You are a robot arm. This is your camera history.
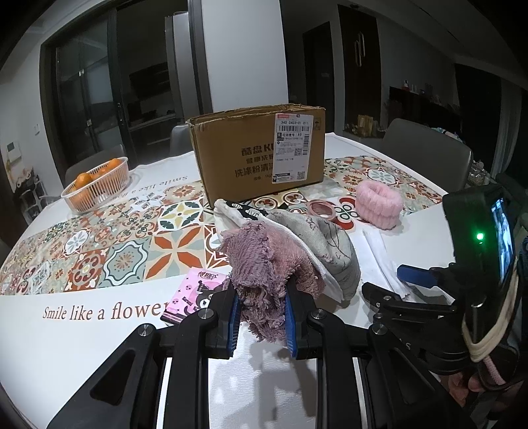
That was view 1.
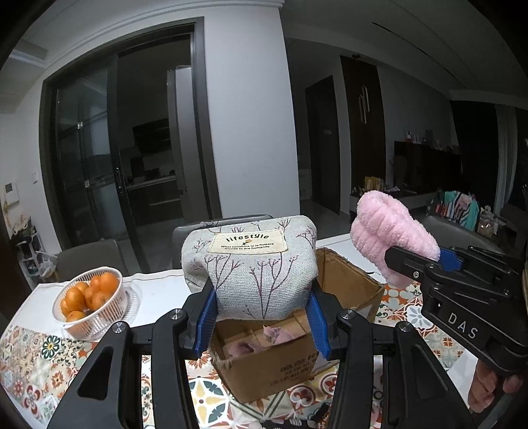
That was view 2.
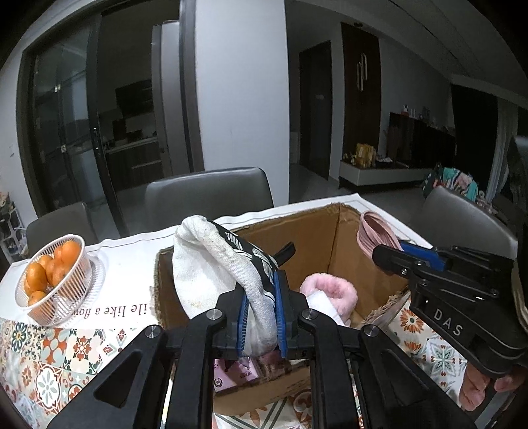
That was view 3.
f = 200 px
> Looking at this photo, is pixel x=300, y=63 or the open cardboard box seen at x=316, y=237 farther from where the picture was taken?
Pixel x=300, y=63
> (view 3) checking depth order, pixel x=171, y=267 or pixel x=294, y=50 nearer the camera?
Pixel x=171, y=267
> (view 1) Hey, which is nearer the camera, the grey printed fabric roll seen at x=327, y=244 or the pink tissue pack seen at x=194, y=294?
The grey printed fabric roll
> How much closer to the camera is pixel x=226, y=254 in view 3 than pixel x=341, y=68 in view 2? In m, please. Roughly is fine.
1.79 m
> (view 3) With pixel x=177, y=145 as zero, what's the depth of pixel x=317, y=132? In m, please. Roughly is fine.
Roughly 1.55 m
